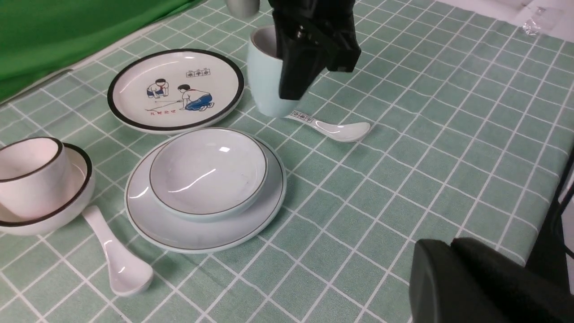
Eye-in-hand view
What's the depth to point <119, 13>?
I'd say 0.687 metres.

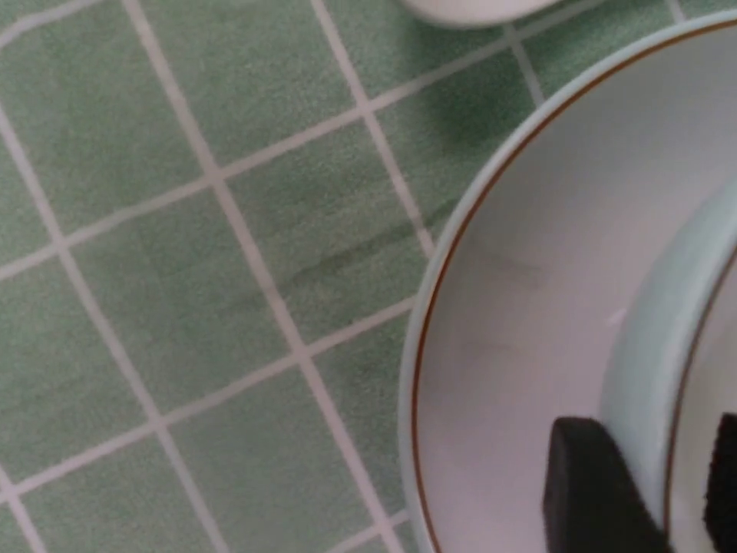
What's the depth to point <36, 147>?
I'd say 0.168 metres.

